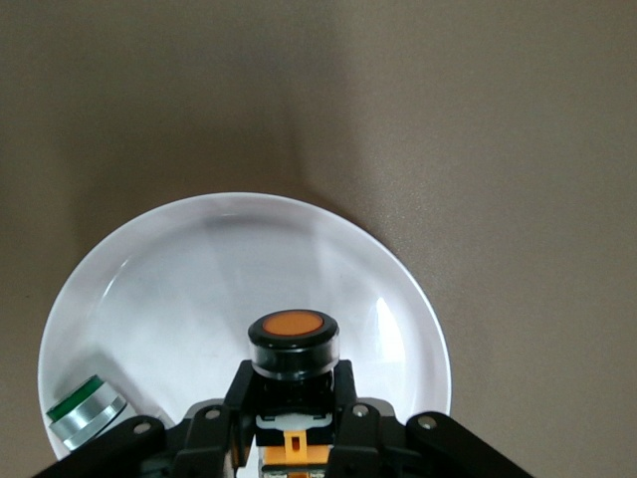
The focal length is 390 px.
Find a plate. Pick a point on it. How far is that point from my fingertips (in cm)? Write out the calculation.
Where the fingertips would meet: pixel (295, 381), depth ~ 16.4 cm
Plate: pixel (153, 314), depth ~ 18.2 cm
Forward = object depth - fingertip depth = 18.2 - 16.4 = 1.8 cm
Right of the fingertips ~ -6.8 cm
Down from the fingertips ~ -2.5 cm
Straight-line distance = sqrt(forward**2 + right**2 + down**2) = sqrt(1.8**2 + (-6.8)**2 + (-2.5)**2) = 7.5 cm
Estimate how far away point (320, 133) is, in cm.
17.1
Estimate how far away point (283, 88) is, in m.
0.167
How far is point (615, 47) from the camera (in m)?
0.166
